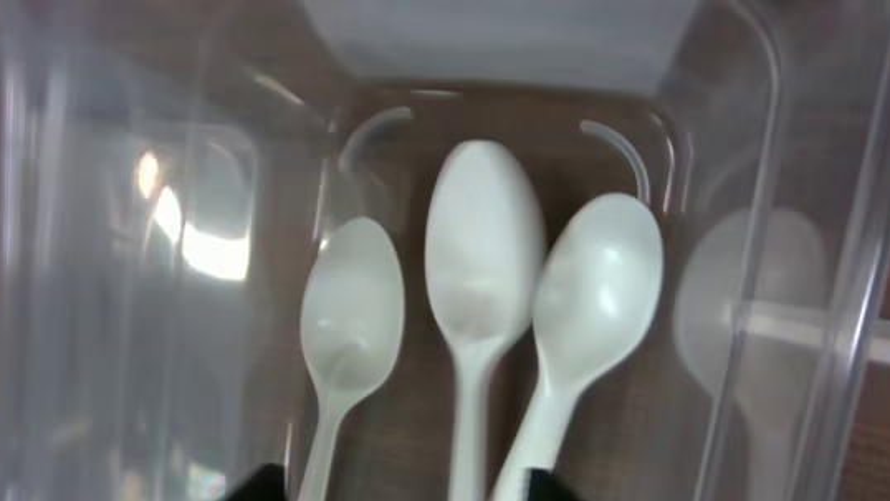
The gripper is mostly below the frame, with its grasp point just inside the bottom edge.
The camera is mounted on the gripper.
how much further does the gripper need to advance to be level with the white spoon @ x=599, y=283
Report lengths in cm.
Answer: 7.4 centimeters more.
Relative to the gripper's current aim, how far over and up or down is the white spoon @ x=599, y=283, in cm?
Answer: Shift 5.7 centimeters right and 0.9 centimeters up.
